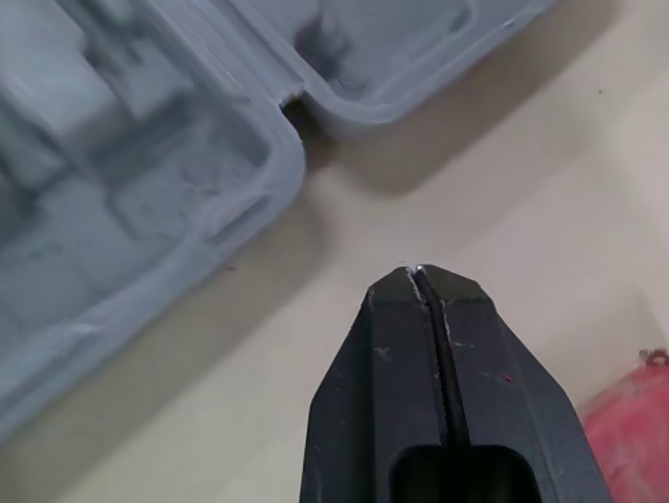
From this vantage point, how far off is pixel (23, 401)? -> About 107 millimeters.
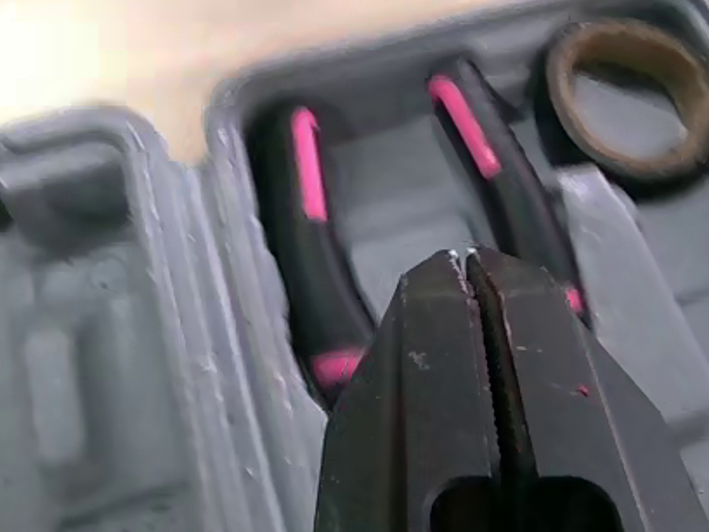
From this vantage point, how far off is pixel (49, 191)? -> About 143 millimeters.
